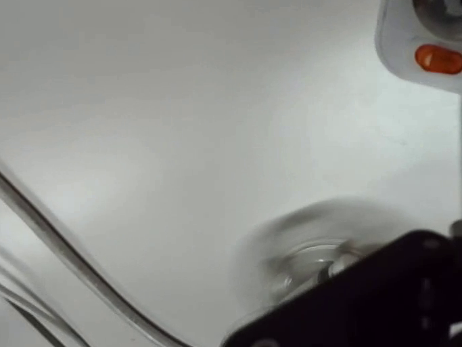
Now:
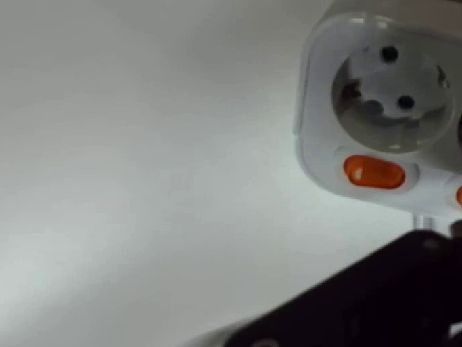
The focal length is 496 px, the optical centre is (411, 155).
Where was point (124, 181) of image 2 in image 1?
[217, 72]
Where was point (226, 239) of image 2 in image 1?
[300, 126]
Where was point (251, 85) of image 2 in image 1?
out of view
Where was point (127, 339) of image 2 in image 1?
[211, 215]
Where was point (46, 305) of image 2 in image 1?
[144, 183]
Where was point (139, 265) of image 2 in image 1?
[225, 148]
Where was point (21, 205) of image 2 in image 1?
[129, 92]
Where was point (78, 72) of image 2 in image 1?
out of view
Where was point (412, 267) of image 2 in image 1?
on the gripper
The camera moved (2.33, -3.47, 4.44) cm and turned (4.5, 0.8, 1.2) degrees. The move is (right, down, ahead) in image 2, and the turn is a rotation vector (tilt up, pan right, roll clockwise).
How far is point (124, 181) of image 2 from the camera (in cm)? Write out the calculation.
In image 1: (217, 72)
Lens distortion: small
Without the rotation = (217, 72) rotated by (-4.5, -0.8, -1.2) degrees = (210, 115)
Shift in x = 210 − 124 = 86 px
Pixels from centre = 210 − 411 = -201 px
Depth = (focal length × move right − pixels from centre × move ahead) / shift = (496 × 2.33 − (-201) × 4.44) / 86 = (1155.68 − (-892.44)) / 86 = 2048.12 / 86 = 23.8 cm
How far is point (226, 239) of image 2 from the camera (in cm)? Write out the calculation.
In image 1: (300, 126)
Lens distortion: small
Without the rotation = (300, 126) rotated by (-4.5, -0.8, -1.2) degrees = (293, 167)
Shift in y = 167 − 239 = -72 px
Pixels from centre = 167 − 155 = 12 px
Depth = (focal length × move down − pixels from centre × move ahead) / shift = (496 × (-3.47) − 12 × 4.44) / (-72) = (-1721.12 − 53.28) / (-72) = -1774.4 / (-72) = 24.6 cm
